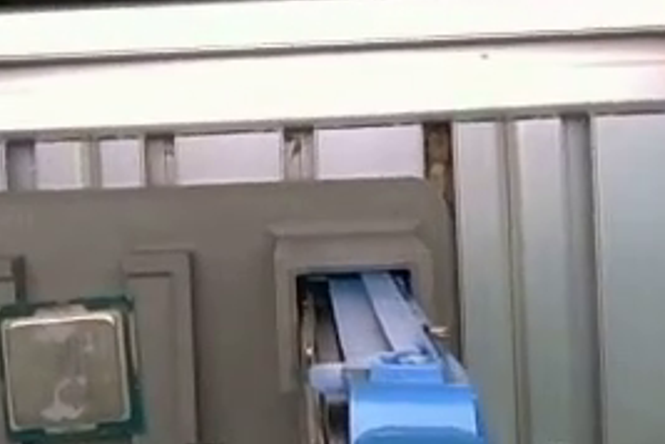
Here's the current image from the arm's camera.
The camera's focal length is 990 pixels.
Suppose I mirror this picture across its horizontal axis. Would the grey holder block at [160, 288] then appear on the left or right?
Left
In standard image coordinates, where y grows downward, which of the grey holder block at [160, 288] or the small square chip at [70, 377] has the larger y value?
The small square chip
